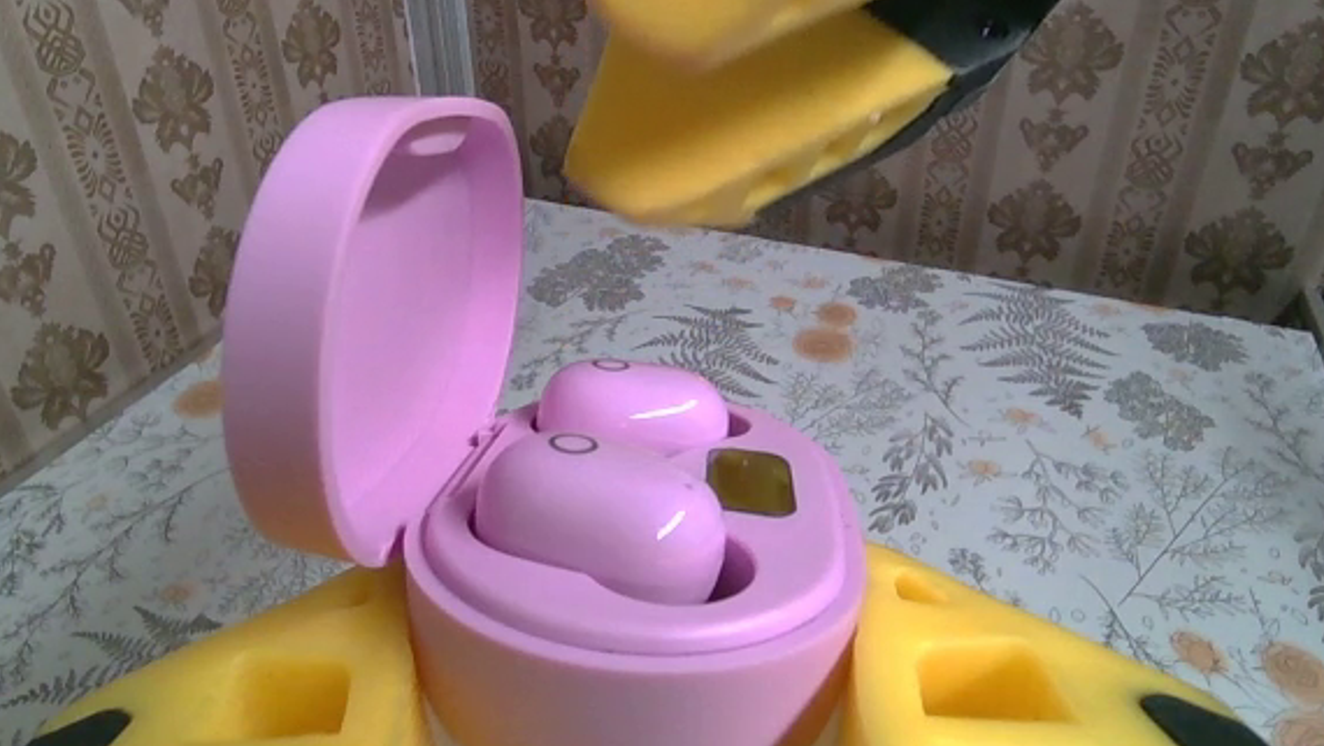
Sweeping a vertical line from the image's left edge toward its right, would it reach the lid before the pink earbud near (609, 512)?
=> yes
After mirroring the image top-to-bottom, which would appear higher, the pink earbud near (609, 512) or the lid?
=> the pink earbud
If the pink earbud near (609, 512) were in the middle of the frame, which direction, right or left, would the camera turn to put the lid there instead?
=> left
